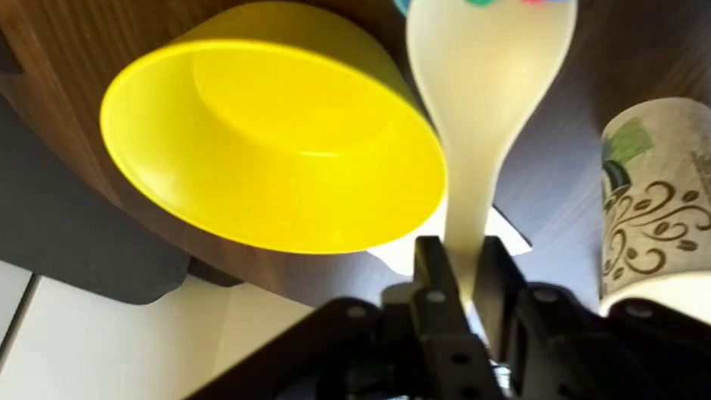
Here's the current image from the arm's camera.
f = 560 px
[request] Point [208, 173] is how far from the camera?
[reply] 34.9cm
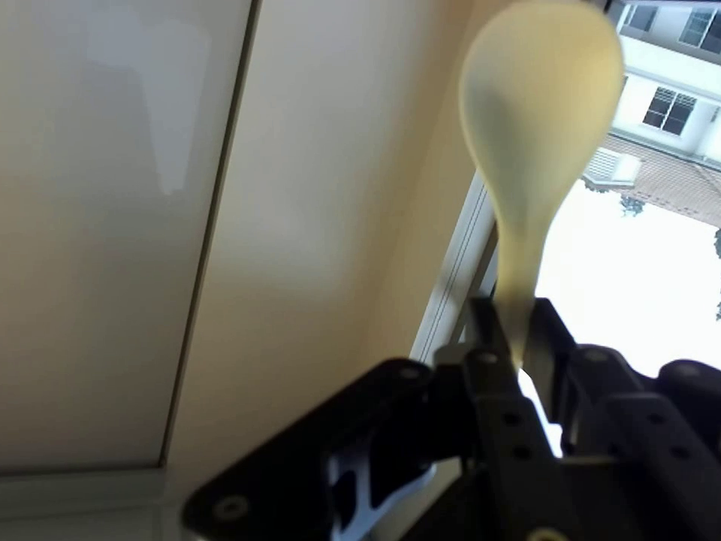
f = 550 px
[request] Point [391, 325] is how far from the camera?
[reply] 178.6cm
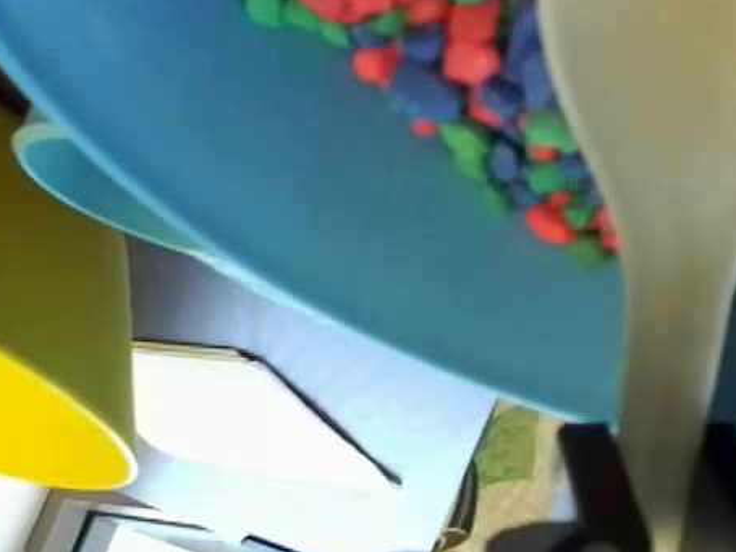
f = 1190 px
[request] Point [421, 390] is how far from the camera?
[reply] 40.1cm
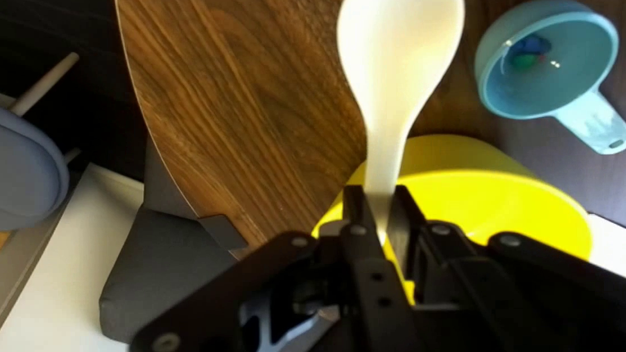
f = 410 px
[request] Point [550, 187] is how far from the camera?
[reply] 21.9cm
